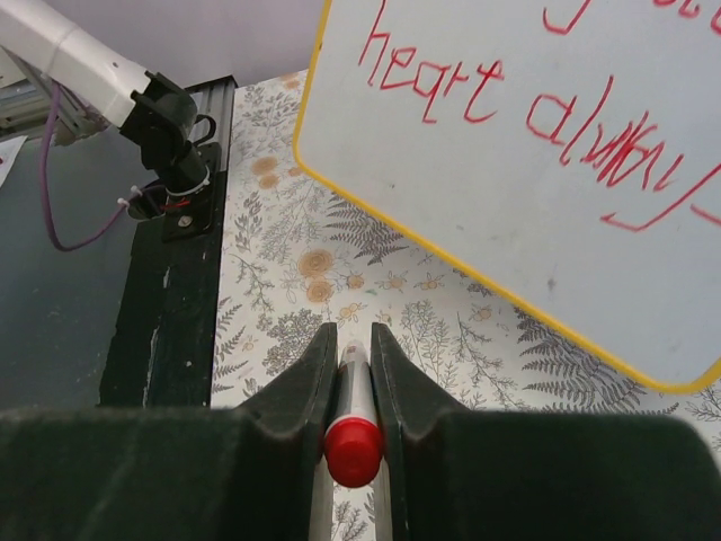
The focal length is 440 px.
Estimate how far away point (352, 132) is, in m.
0.346
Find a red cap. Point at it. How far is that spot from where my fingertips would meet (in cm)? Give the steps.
Where the fingertips would meet: at (356, 332), depth ≈ 14.9 cm
Red cap: at (354, 442), depth ≈ 7.3 cm
Ahead = object depth - fingertip depth = 7.3 - 14.9 = -7.6 cm
Right of the fingertips ≈ 0.0 cm
Down from the fingertips ≈ 0.9 cm
Total distance = sqrt(ahead^2 + right^2 + down^2) = sqrt((-7.6)^2 + 0.0^2 + 0.9^2) = 7.7 cm
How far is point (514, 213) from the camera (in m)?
0.291
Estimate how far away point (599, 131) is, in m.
0.249
